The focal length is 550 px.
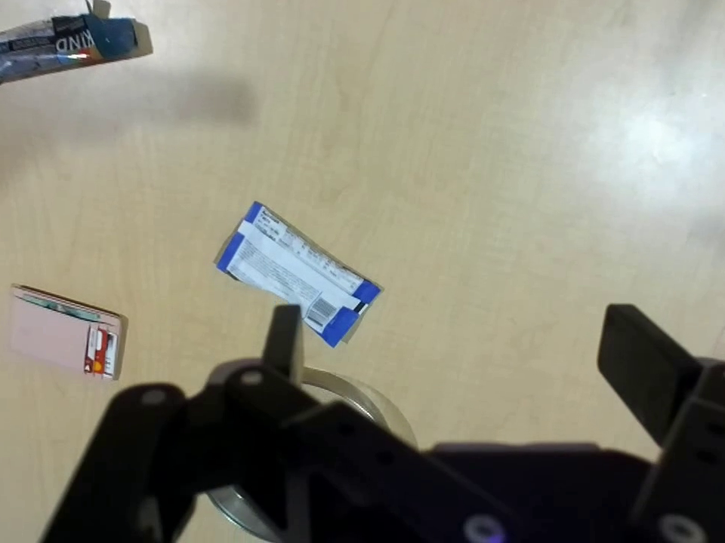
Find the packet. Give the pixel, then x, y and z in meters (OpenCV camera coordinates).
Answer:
[296,271], at (-0.059, 0.000, 0.492)

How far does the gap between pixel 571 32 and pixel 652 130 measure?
102 mm

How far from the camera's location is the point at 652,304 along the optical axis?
0.50 meters

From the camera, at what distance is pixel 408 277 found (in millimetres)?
507

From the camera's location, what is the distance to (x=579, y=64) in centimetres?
43.4

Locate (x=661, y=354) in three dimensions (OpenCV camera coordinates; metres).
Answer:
(0.070, 0.020, 0.132)

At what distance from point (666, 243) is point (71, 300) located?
55.7 centimetres

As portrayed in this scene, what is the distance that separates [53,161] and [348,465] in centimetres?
52.3

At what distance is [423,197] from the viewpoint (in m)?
0.48

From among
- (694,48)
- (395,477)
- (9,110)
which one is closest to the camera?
(395,477)

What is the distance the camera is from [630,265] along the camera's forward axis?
48.6 cm

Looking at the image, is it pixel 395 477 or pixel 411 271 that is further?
pixel 411 271

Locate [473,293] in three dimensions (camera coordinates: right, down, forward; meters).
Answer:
(0.101, 0.020, 0.507)

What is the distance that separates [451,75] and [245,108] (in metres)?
0.17

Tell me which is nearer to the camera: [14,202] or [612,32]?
[612,32]

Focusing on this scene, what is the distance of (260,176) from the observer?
1.599ft

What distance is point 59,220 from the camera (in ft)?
1.72

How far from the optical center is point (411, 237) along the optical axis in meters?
0.49
